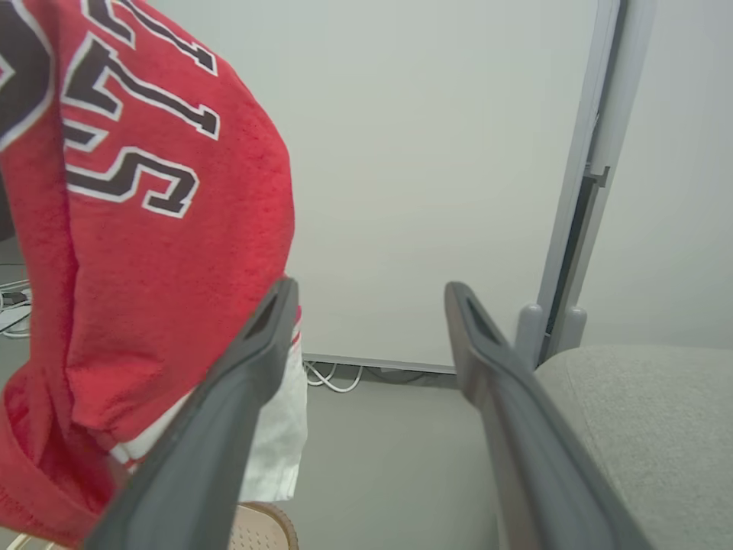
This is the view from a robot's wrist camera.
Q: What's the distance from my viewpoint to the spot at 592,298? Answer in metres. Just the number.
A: 0.670
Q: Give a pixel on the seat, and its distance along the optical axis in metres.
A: 690,412, 0.297 m
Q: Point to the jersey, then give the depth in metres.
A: 156,267, 0.135 m
